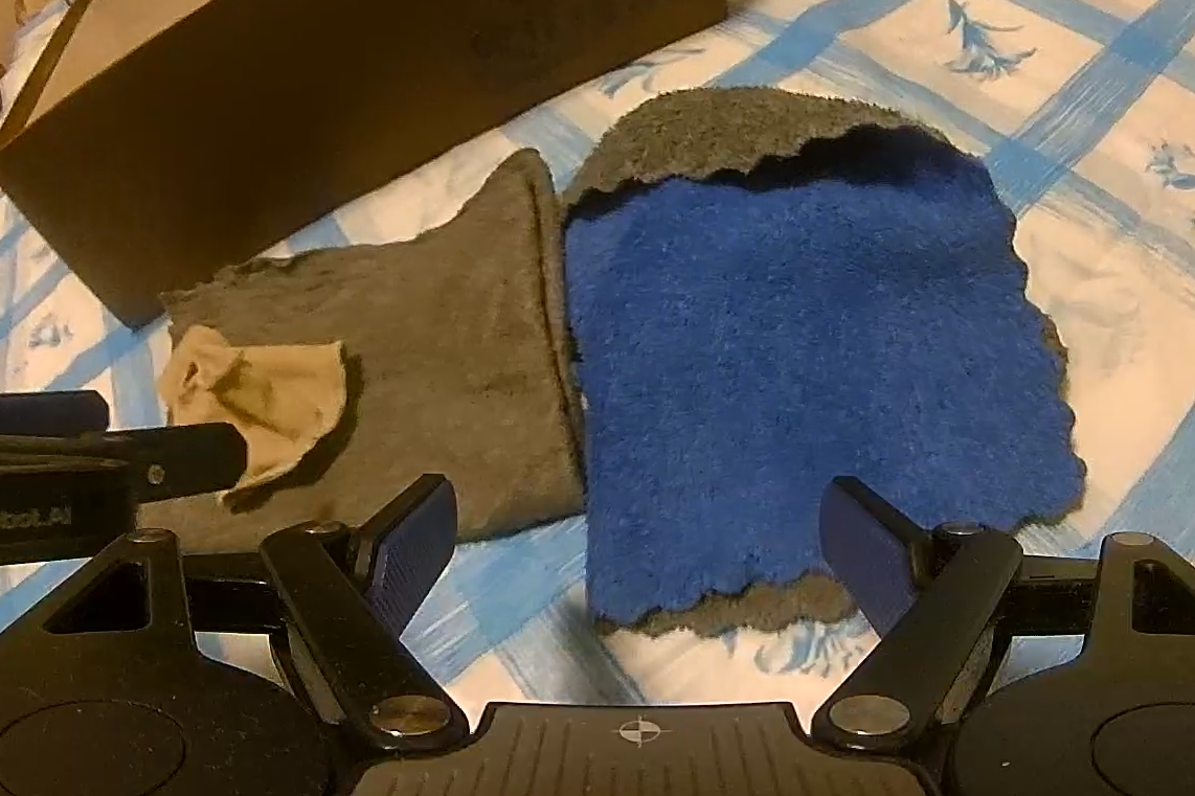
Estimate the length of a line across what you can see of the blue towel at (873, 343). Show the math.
Real size ≈ 12.8 cm
Edge pixels: (586, 415), (1031, 305)
Size in the image = sqrt((1031 - 586)^2 + (415 - 305)^2) = 458 px
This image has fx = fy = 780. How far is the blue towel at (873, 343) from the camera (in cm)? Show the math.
Distance from the camera = focal length * real size / size in the image = 780 * 12.8 / 458 = 21.8 cm
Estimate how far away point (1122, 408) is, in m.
0.19
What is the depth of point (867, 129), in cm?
20.6
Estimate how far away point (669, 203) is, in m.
0.23
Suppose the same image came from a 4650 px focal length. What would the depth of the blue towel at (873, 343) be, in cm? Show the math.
Distance from the camera = focal length * real size / size in the image = 4650 * 12.8 / 458 = 130.0 cm
